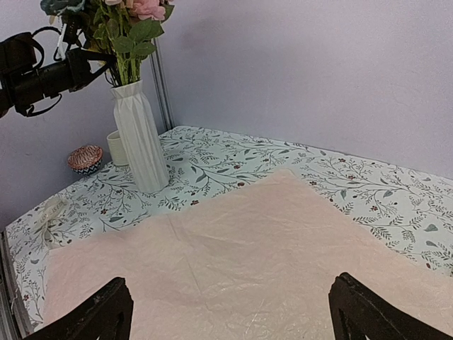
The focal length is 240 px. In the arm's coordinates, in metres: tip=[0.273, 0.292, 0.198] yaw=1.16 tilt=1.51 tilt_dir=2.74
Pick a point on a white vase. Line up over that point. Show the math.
White vase: at (134, 118)
Going straight down, the gripper lands: below the image
Error right in the image ≈ -0.181 m
Error up in the image ≈ 0.375 m
Image right, in the arm's axes = (cos(yaw), sin(yaw)) = (cos(1.16), sin(1.16)) = (0.399, 0.917)
Image up, in the arm's axes = (-sin(yaw), cos(yaw)) = (-0.917, 0.399)
Move = error right × image right + error up × image up = -0.181 × (0.399, 0.917) + 0.375 × (-0.917, 0.399) = (-0.416, -0.016) m
New position = tip + move = (0.273, 0.292) + (-0.416, -0.016) = (-0.143, 0.276) m
Length of the move = √((-0.416)² + (-0.016)²) = 0.416 m
Already lined up (within 0.02 m)? 0.416 ≥ 0.02, so no
